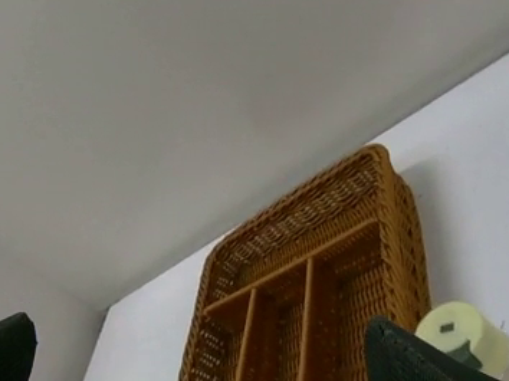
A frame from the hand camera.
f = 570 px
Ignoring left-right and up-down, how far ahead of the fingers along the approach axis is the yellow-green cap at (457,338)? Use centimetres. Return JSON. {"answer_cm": 9.6}
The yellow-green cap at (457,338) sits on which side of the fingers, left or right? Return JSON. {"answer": "right"}
